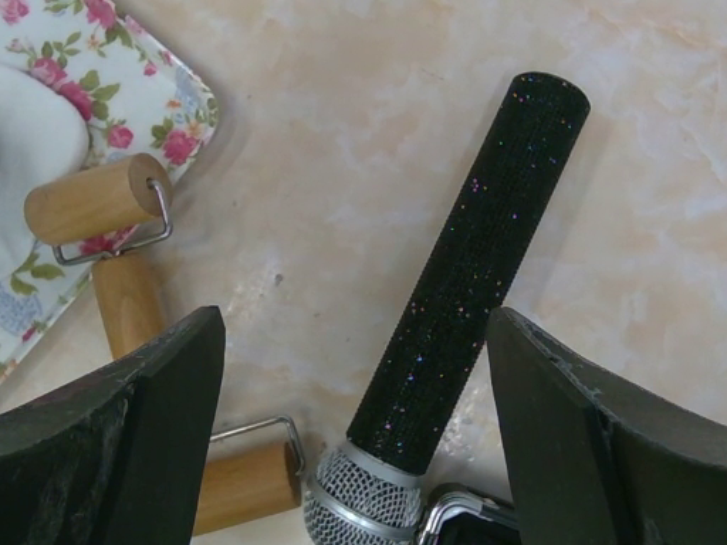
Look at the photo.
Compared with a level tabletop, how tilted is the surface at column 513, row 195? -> 1°
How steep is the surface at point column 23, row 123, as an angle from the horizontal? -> 5°
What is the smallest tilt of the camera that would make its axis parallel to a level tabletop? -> 88°
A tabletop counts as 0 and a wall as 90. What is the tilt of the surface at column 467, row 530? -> 15°
